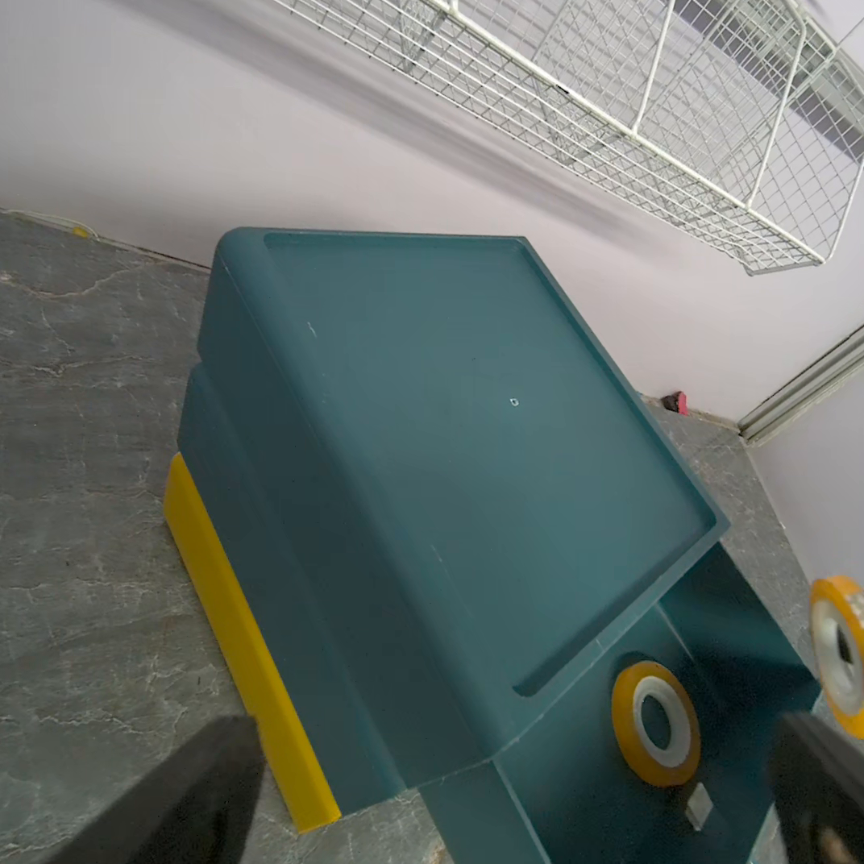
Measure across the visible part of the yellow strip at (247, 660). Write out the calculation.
Physical span ~ 19.7 cm
Edge pixels: (167, 481), (321, 825)
Span in the image = sqrt((321 - 167)**2 + (825 - 481)**2) = 377 px
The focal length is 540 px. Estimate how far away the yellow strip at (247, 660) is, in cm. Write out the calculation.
Depth = focal length * physical span / span in the image = 540 * 19.7 / 377 = 28.2 cm
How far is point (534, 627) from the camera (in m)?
0.190
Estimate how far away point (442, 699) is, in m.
0.180
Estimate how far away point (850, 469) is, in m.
0.792
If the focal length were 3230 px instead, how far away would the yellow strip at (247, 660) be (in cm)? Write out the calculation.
Depth = focal length * physical span / span in the image = 3230 * 19.7 / 377 = 168.8 cm
